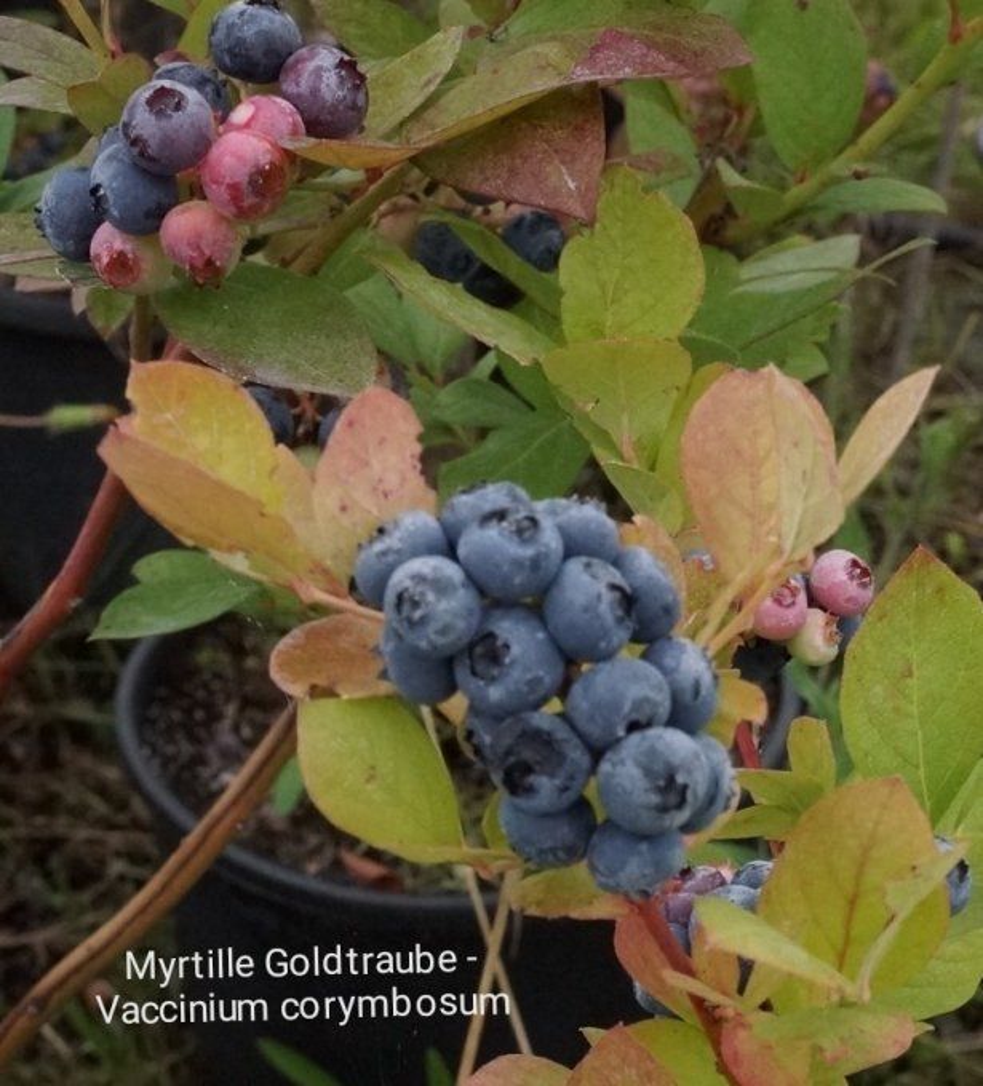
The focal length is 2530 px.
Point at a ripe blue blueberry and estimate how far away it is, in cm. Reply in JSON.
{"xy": [652, 781], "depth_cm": 35.4}
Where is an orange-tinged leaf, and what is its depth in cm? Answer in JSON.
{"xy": [760, 473], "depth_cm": 39.5}
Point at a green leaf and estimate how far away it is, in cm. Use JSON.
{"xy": [855, 883], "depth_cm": 38.7}
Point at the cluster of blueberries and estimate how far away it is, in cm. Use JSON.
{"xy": [541, 649], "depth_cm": 35.3}
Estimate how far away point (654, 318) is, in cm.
46.4
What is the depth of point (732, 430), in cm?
39.7
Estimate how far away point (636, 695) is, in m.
0.353
